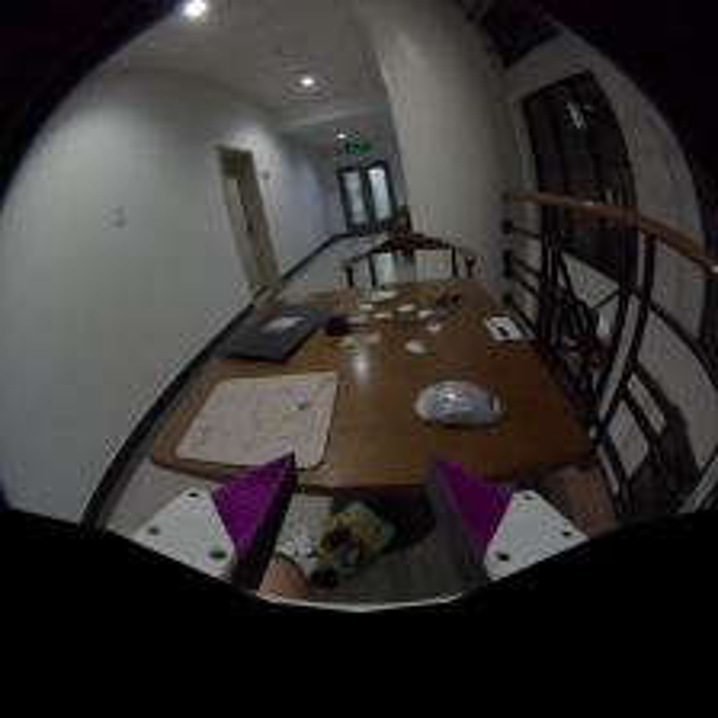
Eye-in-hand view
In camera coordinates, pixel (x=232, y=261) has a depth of 279.8 centimeters.
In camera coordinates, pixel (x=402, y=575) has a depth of 77.1 centimeters.
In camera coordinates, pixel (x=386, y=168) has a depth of 585.6 centimeters.
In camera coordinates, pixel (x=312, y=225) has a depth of 544.7 centimeters.
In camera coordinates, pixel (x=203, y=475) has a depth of 36.2 centimeters.
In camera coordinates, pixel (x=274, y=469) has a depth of 12.4 centimeters.
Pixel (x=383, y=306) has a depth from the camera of 76.2 centimeters.
